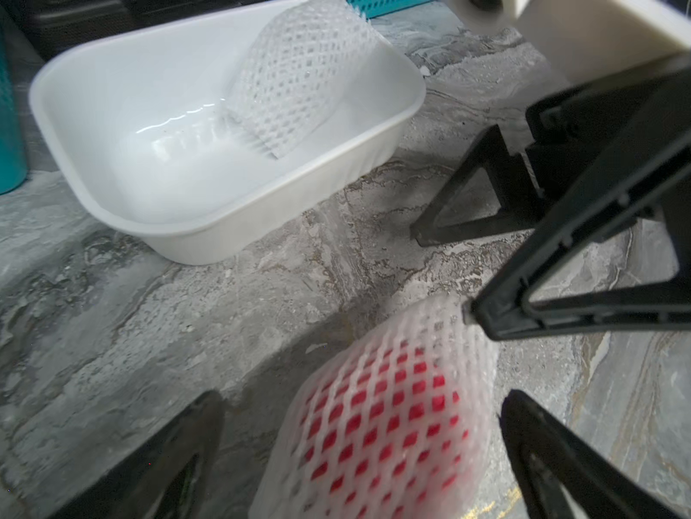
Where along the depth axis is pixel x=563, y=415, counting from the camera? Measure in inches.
7.6 inches

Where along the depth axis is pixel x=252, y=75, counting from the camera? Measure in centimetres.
23.1 centimetres

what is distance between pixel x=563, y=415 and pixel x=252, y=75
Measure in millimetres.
327 millimetres

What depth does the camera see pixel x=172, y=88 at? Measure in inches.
9.3 inches

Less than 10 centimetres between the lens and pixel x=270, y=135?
No

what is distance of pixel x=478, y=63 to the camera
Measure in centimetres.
36.6 centimetres

